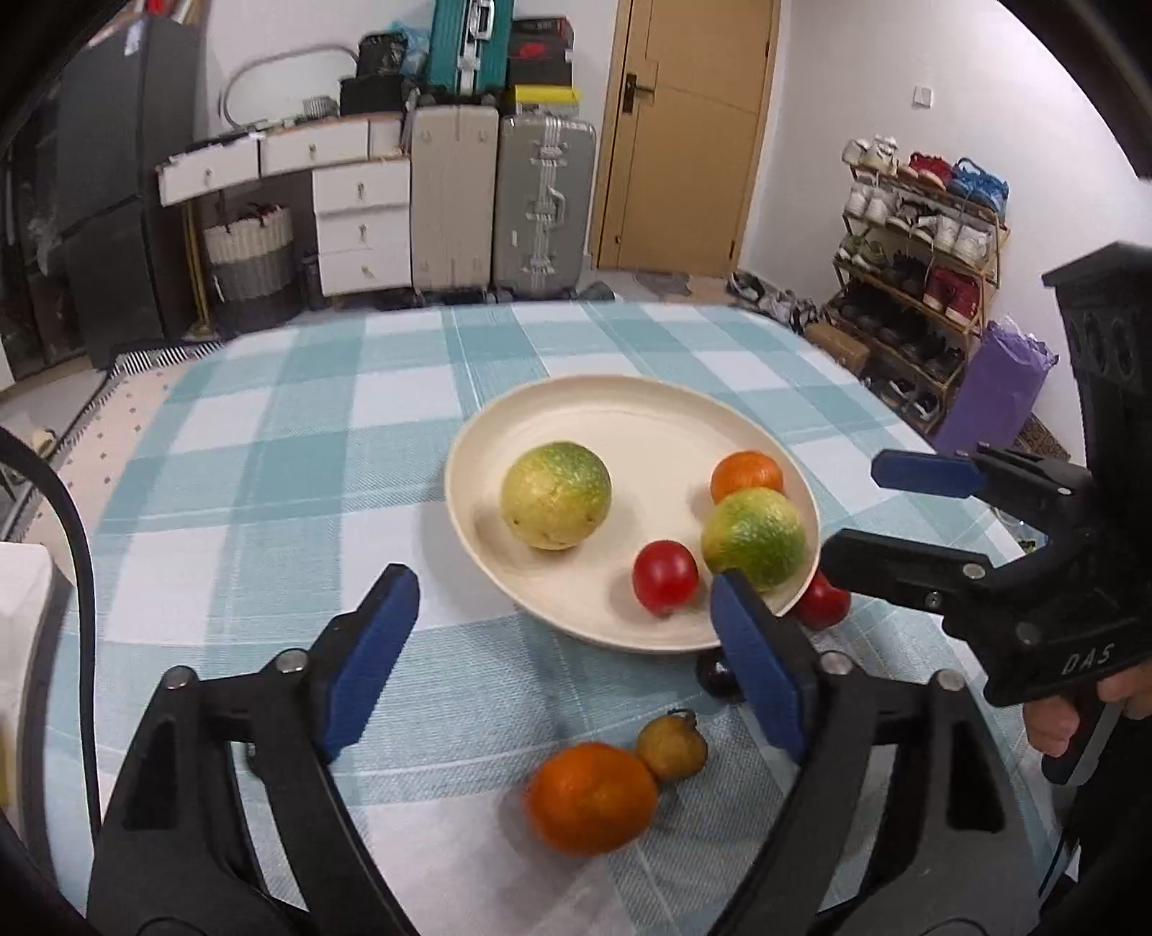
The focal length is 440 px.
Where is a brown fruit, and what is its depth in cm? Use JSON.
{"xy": [672, 746], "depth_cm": 13.9}
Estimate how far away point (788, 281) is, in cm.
230.1
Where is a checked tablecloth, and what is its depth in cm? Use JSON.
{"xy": [289, 404], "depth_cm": 32.6}
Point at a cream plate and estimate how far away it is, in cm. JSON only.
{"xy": [634, 418], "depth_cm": 33.9}
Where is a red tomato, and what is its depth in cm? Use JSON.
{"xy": [664, 578], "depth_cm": 20.1}
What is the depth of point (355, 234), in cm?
152.5
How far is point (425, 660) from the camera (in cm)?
18.4
